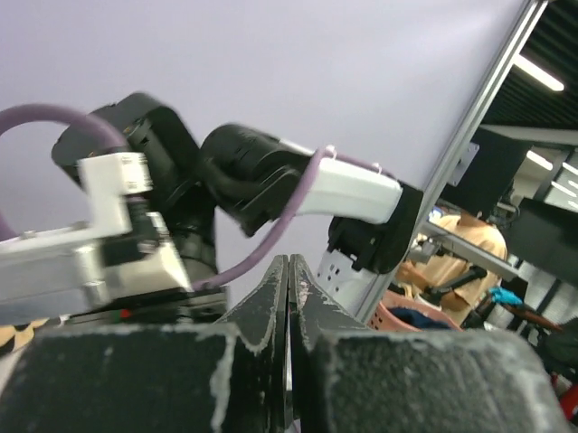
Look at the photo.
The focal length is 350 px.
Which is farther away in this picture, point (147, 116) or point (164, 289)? point (147, 116)
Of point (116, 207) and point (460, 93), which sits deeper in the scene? point (460, 93)
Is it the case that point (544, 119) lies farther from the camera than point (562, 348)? yes
